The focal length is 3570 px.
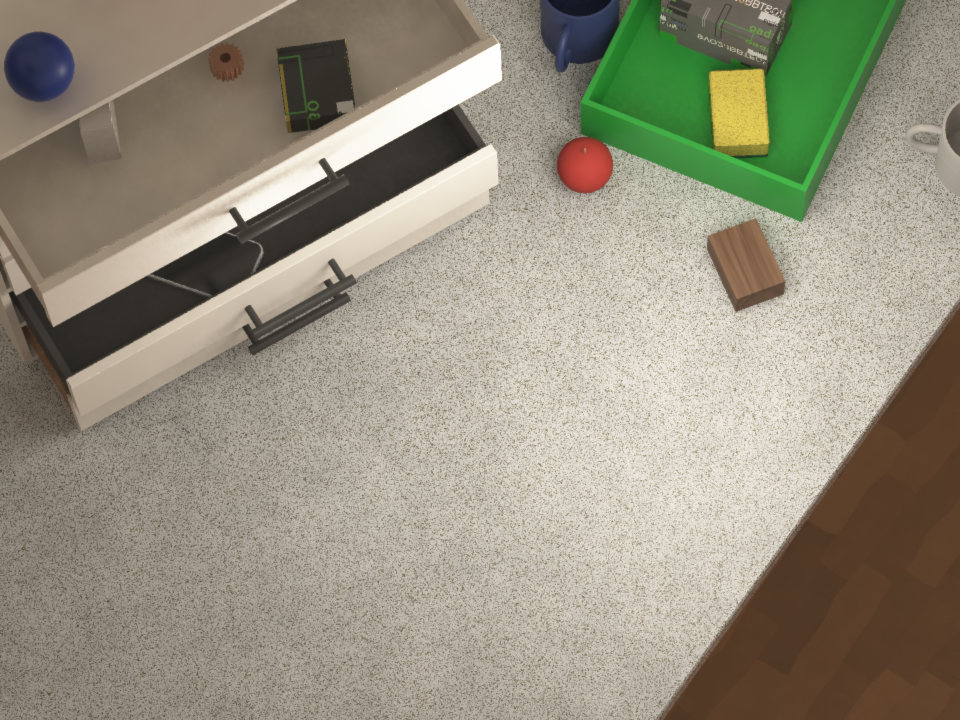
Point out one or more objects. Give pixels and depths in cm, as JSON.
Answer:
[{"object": "block", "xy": [745, 265], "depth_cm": 377.2}, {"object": "box", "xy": [315, 84], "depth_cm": 346.6}]

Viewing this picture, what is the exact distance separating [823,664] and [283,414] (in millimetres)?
1114

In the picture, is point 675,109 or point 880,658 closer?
point 675,109

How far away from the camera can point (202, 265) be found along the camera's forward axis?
12.162 feet

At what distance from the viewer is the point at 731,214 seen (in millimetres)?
3833

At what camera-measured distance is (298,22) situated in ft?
11.558

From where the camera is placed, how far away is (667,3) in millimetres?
3843

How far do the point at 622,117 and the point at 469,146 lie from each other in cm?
18.0

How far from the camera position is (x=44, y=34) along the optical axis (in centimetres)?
336.2

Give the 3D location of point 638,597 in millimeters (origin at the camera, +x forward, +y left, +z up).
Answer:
(3667, -163, -244)

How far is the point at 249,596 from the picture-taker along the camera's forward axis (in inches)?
144.86

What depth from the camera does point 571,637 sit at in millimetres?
3652

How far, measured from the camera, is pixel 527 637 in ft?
11.987

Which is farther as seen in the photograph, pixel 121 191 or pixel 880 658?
pixel 880 658

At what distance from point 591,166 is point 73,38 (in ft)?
2.102

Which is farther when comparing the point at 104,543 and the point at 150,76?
the point at 104,543

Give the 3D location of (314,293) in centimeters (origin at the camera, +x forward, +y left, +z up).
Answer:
(377.8, 17.5, 7.0)

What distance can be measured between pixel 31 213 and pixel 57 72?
16.6 cm
